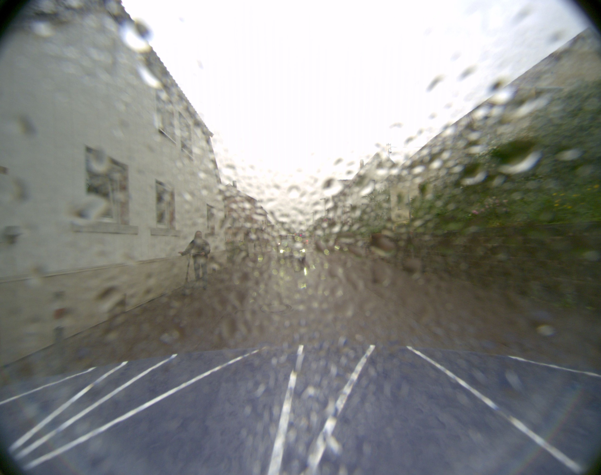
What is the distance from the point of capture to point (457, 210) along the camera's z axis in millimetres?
7363

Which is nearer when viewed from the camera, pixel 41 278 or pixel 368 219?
pixel 41 278

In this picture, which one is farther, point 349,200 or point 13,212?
point 349,200

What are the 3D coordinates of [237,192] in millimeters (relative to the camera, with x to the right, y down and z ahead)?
(-11556, -8499, 37952)

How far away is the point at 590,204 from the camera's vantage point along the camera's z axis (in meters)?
4.20

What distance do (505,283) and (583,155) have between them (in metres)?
2.83

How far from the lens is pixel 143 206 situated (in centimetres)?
500

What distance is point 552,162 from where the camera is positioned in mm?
4539

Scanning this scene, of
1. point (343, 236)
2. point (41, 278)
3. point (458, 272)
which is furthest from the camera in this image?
point (343, 236)

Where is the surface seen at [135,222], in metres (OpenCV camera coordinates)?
(-3.72, -0.39, 4.73)

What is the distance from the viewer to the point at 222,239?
10780 millimetres

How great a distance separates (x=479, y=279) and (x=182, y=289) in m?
7.70

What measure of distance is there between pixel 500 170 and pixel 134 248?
10382 mm

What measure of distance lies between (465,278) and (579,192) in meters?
2.76

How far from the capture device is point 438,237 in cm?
693

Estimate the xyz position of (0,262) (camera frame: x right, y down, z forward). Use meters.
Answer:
(-3.55, 0.27, 2.49)

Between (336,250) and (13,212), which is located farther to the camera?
(336,250)

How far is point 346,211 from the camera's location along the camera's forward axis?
25409 mm

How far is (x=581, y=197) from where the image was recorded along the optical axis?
160 inches

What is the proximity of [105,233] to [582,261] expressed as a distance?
8.21m

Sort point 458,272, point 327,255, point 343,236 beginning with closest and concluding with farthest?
point 458,272 → point 327,255 → point 343,236

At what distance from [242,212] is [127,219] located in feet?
112

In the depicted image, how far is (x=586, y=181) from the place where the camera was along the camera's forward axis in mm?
4580
